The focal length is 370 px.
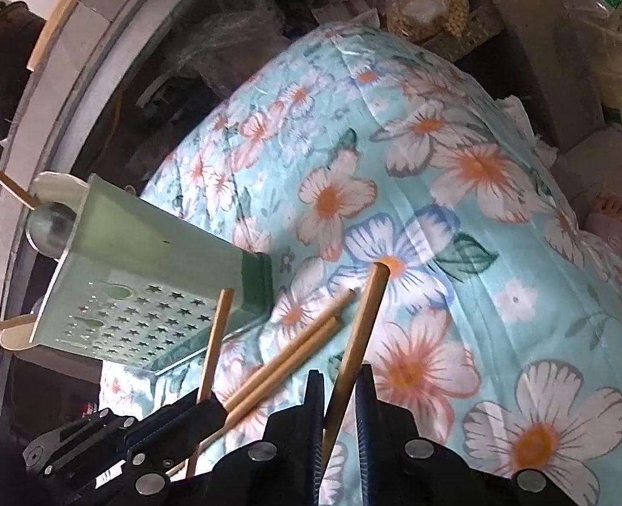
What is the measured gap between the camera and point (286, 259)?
0.843 feet

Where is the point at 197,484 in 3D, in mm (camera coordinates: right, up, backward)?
(-27, -51, -67)

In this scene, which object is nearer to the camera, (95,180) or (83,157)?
(95,180)

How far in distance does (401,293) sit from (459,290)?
0.103 ft

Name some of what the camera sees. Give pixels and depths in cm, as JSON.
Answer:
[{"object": "turquoise flower-print quilted cover", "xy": [550, 315], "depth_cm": 12.0}]

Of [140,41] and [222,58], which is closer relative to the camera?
[140,41]

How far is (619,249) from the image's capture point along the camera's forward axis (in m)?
0.455

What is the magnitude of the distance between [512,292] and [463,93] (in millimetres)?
211

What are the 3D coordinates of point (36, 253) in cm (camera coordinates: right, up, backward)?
(-56.9, 1.7, -60.2)

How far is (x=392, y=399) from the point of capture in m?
0.155

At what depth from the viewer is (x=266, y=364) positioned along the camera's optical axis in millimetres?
227

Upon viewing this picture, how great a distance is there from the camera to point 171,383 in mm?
301

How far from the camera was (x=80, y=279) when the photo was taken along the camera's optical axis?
18.9 centimetres

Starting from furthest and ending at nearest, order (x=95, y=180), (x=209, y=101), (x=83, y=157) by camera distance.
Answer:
(x=83, y=157)
(x=209, y=101)
(x=95, y=180)

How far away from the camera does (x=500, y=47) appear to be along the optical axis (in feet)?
1.633

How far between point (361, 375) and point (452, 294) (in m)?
0.065

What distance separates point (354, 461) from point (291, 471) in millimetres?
100

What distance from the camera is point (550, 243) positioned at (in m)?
0.137
